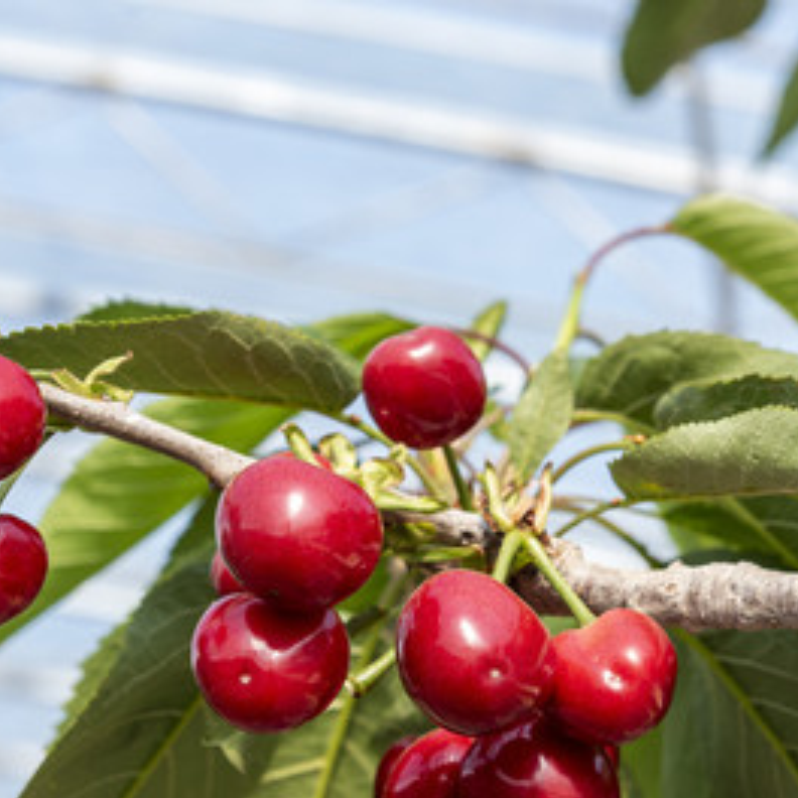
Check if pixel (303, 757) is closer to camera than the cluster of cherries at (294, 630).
No
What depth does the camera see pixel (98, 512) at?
53.6 centimetres
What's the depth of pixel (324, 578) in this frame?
38.1 centimetres
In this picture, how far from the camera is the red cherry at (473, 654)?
37.8 centimetres
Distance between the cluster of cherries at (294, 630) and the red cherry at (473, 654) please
2.8 centimetres
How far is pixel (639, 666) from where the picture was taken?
38.4 centimetres
